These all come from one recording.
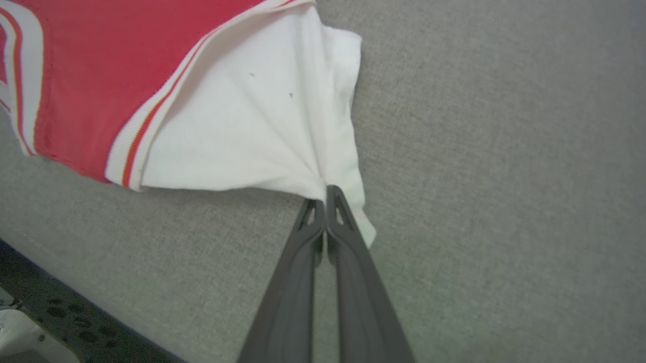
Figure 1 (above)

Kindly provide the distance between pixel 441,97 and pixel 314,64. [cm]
9.1 cm.
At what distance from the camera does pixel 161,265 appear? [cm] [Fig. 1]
13.3 cm.
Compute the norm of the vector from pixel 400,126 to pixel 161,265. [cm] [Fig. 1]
16.4 cm.
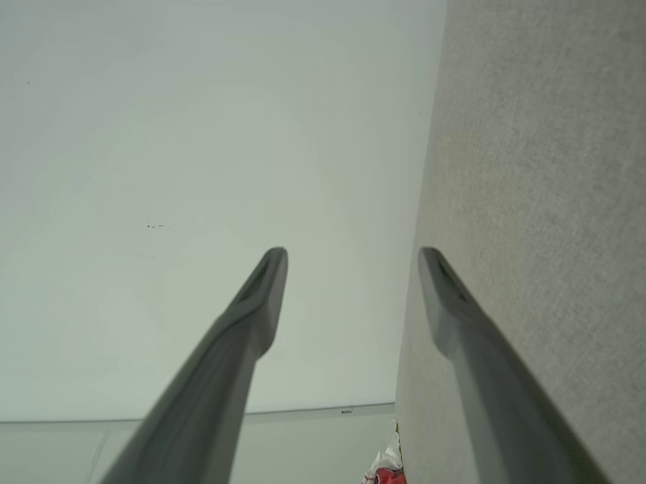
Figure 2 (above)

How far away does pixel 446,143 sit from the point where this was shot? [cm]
30.3 cm.
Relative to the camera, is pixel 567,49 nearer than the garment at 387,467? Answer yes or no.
Yes.
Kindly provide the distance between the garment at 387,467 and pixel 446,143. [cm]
62.0 cm.
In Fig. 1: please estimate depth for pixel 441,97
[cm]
17.2 cm.
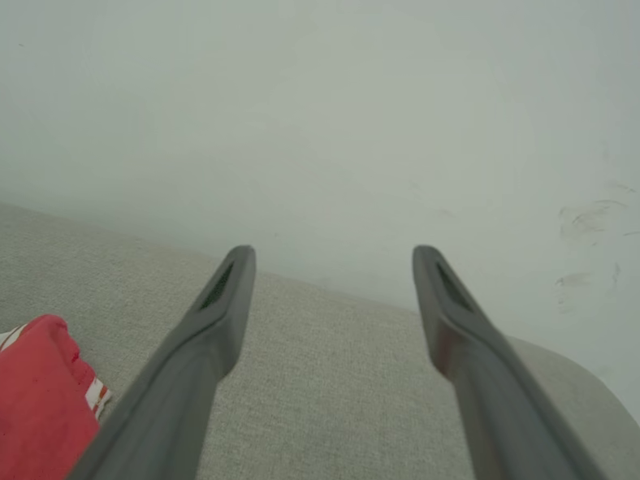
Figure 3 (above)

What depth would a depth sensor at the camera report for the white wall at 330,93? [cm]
51.7 cm.
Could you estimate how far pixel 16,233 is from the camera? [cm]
40.4 cm.
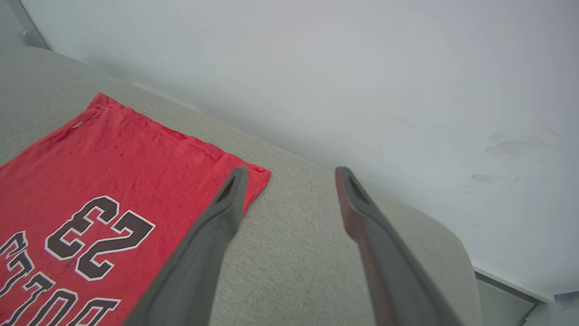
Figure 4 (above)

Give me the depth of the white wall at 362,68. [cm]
39.8 cm.
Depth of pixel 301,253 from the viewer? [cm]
29.7 cm.
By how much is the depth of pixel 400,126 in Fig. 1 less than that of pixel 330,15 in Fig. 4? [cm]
19.8 cm.
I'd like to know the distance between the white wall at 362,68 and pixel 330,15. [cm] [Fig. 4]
10.3 cm.
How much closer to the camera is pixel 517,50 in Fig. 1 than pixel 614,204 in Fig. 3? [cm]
31.2 cm.
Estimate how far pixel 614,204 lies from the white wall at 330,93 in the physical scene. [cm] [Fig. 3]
40.7 cm.
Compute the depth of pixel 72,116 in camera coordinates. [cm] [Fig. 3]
59.0 cm.
